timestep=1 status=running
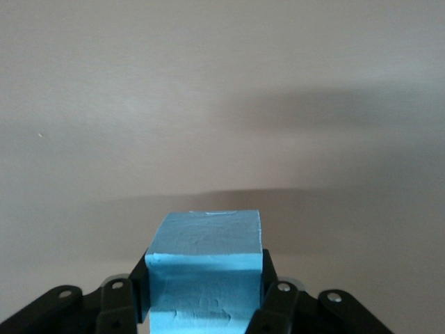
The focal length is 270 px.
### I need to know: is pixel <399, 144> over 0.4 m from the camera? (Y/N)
N

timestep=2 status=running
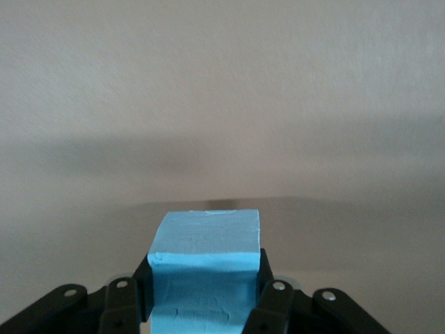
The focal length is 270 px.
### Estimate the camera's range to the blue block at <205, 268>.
0.133 m

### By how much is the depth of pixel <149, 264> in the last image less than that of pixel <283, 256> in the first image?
0.103 m

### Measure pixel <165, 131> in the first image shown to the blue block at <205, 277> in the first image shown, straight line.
0.130 m

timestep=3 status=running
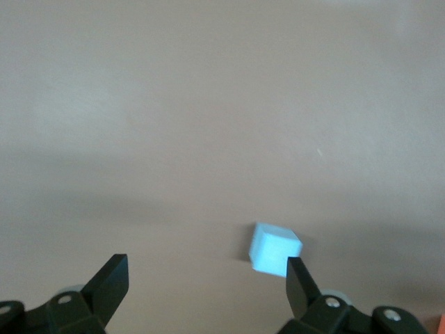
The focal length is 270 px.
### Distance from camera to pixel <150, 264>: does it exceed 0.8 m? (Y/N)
N

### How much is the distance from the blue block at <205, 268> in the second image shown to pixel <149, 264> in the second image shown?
0.028 m

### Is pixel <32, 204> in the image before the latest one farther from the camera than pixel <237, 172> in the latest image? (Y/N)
N

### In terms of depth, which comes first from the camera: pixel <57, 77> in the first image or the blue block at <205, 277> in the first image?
the blue block at <205, 277> in the first image

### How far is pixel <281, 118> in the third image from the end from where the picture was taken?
0.213 m

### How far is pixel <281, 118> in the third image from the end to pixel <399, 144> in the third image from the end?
0.095 m

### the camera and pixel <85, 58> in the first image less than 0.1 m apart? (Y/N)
N

